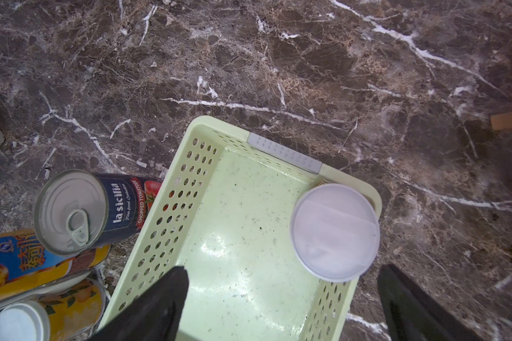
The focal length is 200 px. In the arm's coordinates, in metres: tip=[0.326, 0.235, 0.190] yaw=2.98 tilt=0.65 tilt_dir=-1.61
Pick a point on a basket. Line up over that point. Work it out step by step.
Basket: at (216, 225)
Where the gripper would land: (293, 230)
Gap right in the image ≈ -0.106 m
Gap up in the image ≈ 0.005 m
Image right, in the arm's axes = (cos(yaw), sin(yaw)) = (cos(2.98), sin(2.98)) = (-0.987, 0.161)
Image up, in the arm's axes = (-sin(yaw), cos(yaw)) = (-0.161, -0.987)
Move = gap right · image right + gap up · image up = -0.106 · (-0.987, 0.161) + 0.005 · (-0.161, -0.987) = (0.104, -0.022) m
New position = tip + move = (0.326, 0.235) + (0.104, -0.022) = (0.430, 0.213) m
Length of the move = √(0.104² + (-0.022)²) = 0.106 m
Lined up already (within 0.02 m)? 0.106 ≥ 0.02, so no
